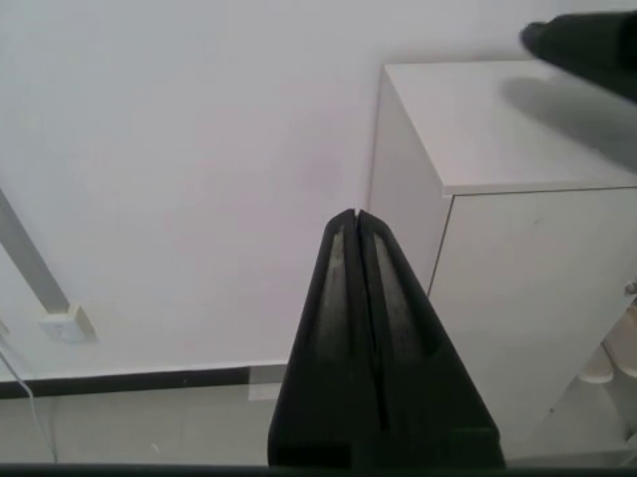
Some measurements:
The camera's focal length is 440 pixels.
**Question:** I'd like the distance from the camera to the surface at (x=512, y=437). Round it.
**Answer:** From the viewpoint of this photo, the surface at (x=512, y=437) is 31 in away.

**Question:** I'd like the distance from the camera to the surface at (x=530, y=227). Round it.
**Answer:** From the viewpoint of this photo, the surface at (x=530, y=227) is 16 in away.

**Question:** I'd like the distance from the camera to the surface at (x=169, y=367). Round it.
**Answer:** From the viewpoint of this photo, the surface at (x=169, y=367) is 41 in away.

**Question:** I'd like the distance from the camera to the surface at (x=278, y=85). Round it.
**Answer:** From the viewpoint of this photo, the surface at (x=278, y=85) is 24 in away.

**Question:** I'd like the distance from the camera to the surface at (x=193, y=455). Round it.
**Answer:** From the viewpoint of this photo, the surface at (x=193, y=455) is 38 in away.

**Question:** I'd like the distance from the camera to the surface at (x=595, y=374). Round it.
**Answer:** From the viewpoint of this photo, the surface at (x=595, y=374) is 28 in away.

